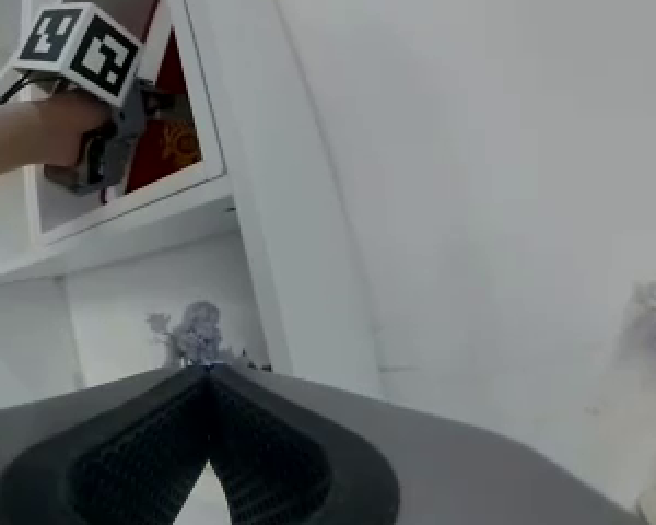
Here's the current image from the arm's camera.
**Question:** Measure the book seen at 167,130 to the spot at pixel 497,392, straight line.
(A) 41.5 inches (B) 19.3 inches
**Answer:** (B) 19.3 inches

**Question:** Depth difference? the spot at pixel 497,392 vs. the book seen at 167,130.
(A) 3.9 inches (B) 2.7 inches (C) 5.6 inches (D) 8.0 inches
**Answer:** (A) 3.9 inches

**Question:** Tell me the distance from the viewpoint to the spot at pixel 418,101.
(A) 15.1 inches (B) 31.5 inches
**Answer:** (A) 15.1 inches

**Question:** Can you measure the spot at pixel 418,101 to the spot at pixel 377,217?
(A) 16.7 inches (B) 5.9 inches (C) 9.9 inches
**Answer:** (B) 5.9 inches

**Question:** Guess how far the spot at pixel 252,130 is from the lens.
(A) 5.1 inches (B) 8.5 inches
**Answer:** (B) 8.5 inches

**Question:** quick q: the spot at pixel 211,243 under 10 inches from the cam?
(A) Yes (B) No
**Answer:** (B) No

